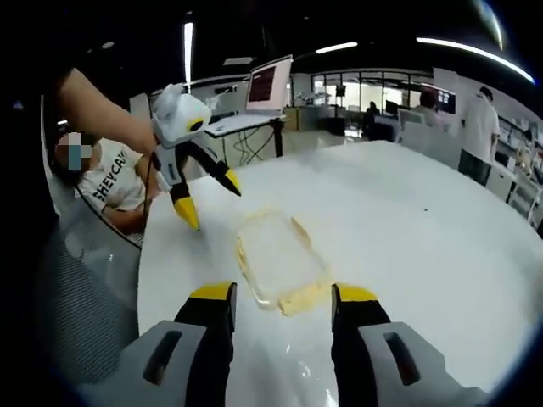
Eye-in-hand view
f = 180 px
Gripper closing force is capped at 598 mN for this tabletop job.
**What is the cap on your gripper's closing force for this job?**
The closing force is capped at 598 mN.

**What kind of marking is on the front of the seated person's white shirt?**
Lettering

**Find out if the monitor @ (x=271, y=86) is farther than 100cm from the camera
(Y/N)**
N.

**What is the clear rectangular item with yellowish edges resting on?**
The white table

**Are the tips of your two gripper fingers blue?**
No, they're yellow.

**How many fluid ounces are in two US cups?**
16 fluid ounces

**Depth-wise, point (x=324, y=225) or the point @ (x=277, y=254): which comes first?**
The nearer to the camera, of point (x=324, y=225) and the point @ (x=277, y=254), is the point @ (x=277, y=254).

